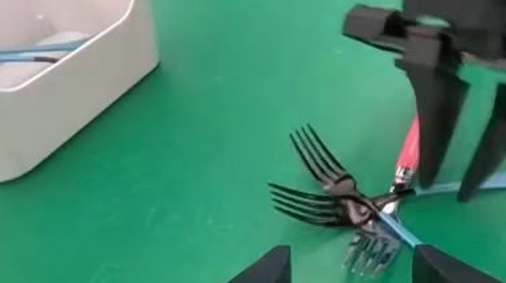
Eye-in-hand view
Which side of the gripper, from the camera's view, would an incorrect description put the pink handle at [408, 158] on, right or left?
left
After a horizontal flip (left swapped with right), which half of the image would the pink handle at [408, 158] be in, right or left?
left
